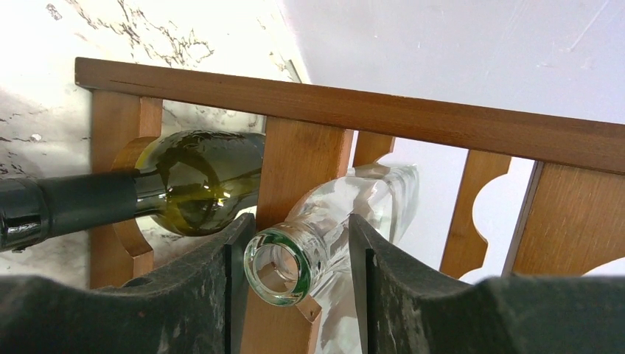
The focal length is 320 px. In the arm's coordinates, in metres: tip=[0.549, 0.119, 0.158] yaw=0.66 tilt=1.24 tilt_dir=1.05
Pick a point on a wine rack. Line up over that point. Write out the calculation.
Wine rack: pixel (368, 114)
Spot straight below the gripper: (303, 219)
Gap right in the picture: about 0.007 m
Gap up in the picture: about 0.050 m
Picture right, in the arm's axes = (cos(yaw), sin(yaw)) = (cos(0.66), sin(0.66)) = (0.790, 0.613)
Picture up, in the arm's axes = (-sin(yaw), cos(yaw)) = (-0.613, 0.790)
Move = gap right * picture right + gap up * picture up = 0.007 * (0.790, 0.613) + 0.050 * (-0.613, 0.790) = (-0.025, 0.044) m
Target = tip + move = (0.549, 0.119) + (-0.025, 0.044) = (0.524, 0.163) m
Distance to move = sqrt((-0.025)^2 + 0.044^2) = 0.051 m
Lined up to begin with (within 0.02 m)? 0.051 >= 0.02, so no
